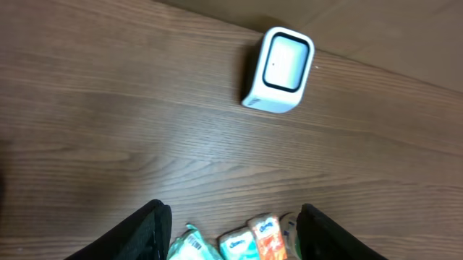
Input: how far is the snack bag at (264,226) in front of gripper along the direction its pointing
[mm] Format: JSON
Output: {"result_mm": 210}
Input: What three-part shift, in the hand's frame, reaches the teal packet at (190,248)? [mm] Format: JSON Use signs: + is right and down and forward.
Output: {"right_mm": -62, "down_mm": 243, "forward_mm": 167}
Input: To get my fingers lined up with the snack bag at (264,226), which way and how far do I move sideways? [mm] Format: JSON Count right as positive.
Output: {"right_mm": 54}
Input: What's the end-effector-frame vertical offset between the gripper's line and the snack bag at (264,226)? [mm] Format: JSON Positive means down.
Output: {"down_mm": 243}
